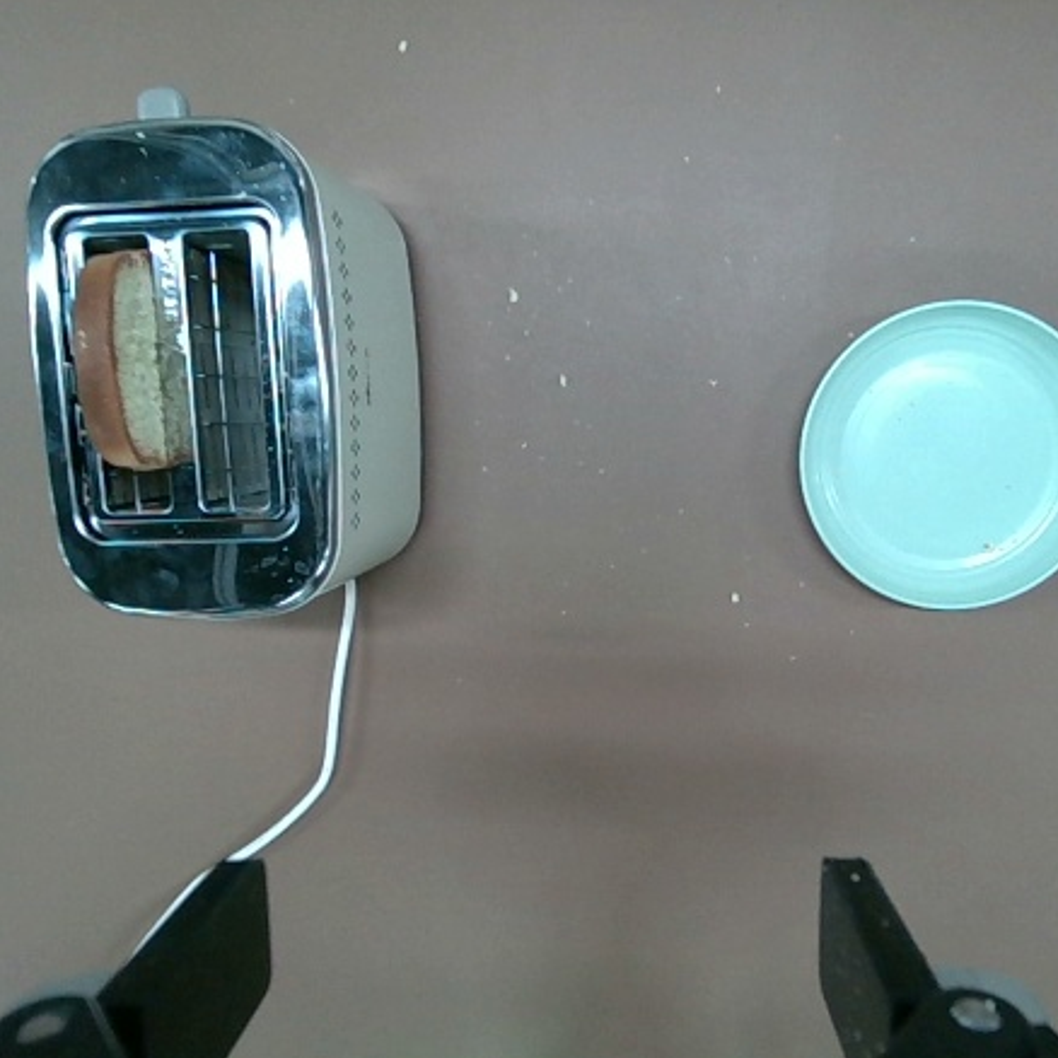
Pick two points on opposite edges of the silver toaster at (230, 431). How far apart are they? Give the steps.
Real size ≈ 24.2 cm
Opposite edges: (207, 120), (245, 614)
Size in the image = √((245 - 207)² + (614 - 120)²) = 495 px
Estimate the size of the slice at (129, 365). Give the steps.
Real size ≈ 10.1 cm
Opposite edges: (116, 252), (142, 470)
Size in the image = √((142 - 116)² + (470 - 252)²) = 220 px
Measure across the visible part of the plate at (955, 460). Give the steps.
Real size ≈ 19.6 cm
Opposite edges: (956, 303), (956, 607)
Size in the image = 607 - 303 = 304 px
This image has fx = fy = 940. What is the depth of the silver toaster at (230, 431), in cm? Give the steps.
Depth = focal length × real size / size in the image = 940 × 24.2 / 495 = 46.0 cm
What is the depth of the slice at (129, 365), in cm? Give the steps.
Depth = focal length × real size / size in the image = 940 × 10.1 / 220 = 43.2 cm
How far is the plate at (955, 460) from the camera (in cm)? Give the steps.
Depth = focal length × real size / size in the image = 940 × 19.6 / 304 = 60.6 cm
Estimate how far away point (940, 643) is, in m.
0.634
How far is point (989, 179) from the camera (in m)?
0.596
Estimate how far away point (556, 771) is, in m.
0.664
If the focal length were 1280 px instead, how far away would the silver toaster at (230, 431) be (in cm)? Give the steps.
Depth = focal length × real size / size in the image = 1280 × 24.2 / 495 = 62.6 cm
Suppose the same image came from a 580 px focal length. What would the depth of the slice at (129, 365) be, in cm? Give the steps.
Depth = focal length × real size / size in the image = 580 × 10.1 / 220 = 26.6 cm
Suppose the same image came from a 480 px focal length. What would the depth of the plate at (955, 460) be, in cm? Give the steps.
Depth = focal length × real size / size in the image = 480 × 19.6 / 304 = 30.9 cm
